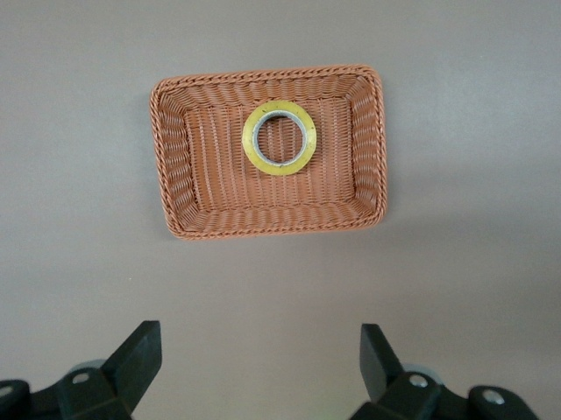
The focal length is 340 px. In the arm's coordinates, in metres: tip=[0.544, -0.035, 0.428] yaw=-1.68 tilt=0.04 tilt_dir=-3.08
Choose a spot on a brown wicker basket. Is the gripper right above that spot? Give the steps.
Brown wicker basket: at (268, 220)
Where the gripper would land: (275, 222)
Gap right in the image ≈ -0.011 m
Gap up in the image ≈ 0.003 m
Image right, in the arm's axes = (cos(yaw), sin(yaw)) = (cos(-1.68), sin(-1.68)) = (-0.109, -0.994)
Image up, in the arm's axes = (-sin(yaw), cos(yaw)) = (0.994, -0.109)
Move = gap right × image right + gap up × image up = -0.011 × (-0.109, -0.994) + 0.003 × (0.994, -0.109) = (0.004, 0.011) m
Target = tip + move = (0.544, -0.035) + (0.004, 0.011) = (0.548, -0.024) m
Distance to move = √(0.004² + 0.011²) = 0.012 m
Lined up (within 0.02 m)? 0.012 < 0.02, so yes
